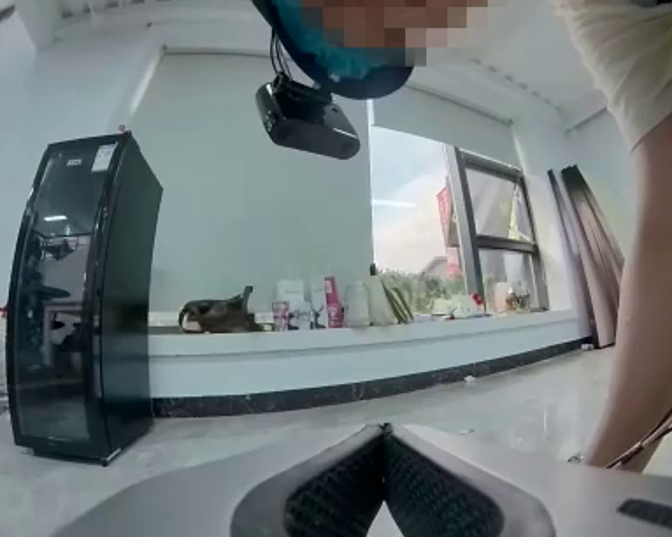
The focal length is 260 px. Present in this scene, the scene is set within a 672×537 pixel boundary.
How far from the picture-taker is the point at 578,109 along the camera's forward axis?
2.481 metres

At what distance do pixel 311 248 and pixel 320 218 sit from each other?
0.229 metres

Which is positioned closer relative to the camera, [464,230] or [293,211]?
[293,211]

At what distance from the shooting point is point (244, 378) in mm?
1294

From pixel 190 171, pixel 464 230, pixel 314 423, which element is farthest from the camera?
pixel 464 230

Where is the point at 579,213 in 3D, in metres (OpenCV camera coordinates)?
(2.454, -0.654, 2.023)

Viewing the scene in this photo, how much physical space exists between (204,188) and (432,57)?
2.427 m

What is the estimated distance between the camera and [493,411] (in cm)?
92.0

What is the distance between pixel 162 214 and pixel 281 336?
3.578 ft

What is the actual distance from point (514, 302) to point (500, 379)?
29.41 inches

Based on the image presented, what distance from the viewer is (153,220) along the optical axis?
3.889ft

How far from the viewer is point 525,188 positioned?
2.564 meters

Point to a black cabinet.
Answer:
(86, 297)

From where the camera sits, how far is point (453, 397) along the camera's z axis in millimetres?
1233

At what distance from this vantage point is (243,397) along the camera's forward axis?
1.272 meters

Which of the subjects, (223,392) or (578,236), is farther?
(578,236)

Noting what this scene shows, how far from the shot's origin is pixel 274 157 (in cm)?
187.3

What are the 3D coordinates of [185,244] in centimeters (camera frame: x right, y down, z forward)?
(-93.1, -15.8, 158.5)
